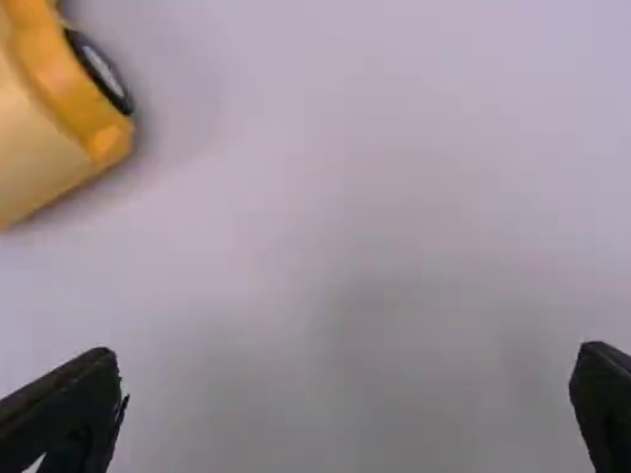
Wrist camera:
Prompt: How far should you strafe to line up with the yellow car?
Response: Left: 74 mm

Prompt: What is the depth gap between the gripper fingertips and the yellow car, along the approach direction only?
Response: 42 mm

